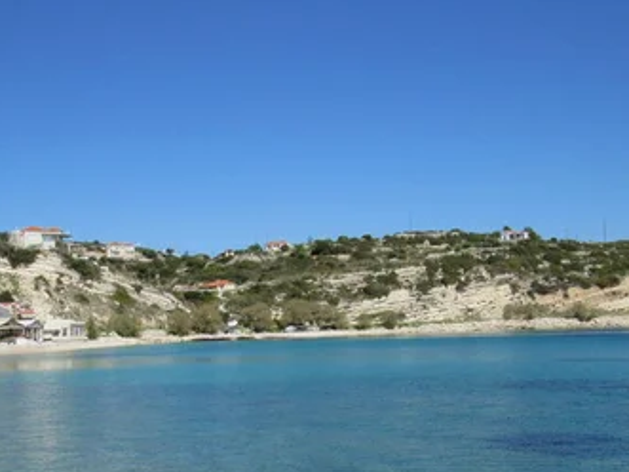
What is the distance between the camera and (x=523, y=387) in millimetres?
38229

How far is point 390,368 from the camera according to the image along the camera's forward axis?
5394cm

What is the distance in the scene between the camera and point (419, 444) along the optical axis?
21.1m

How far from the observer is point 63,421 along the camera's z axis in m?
27.3

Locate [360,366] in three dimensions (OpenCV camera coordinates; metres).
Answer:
(3.02, 8.73, 56.54)

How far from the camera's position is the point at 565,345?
78566 millimetres

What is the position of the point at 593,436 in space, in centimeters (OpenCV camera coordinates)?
(734, 530, 2250)

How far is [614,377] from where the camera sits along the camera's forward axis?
4284 centimetres

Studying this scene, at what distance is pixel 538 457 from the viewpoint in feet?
62.4

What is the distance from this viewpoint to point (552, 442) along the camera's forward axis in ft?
70.4

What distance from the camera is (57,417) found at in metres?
28.5

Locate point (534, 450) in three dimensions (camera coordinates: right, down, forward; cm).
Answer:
(520, 507, 2011)
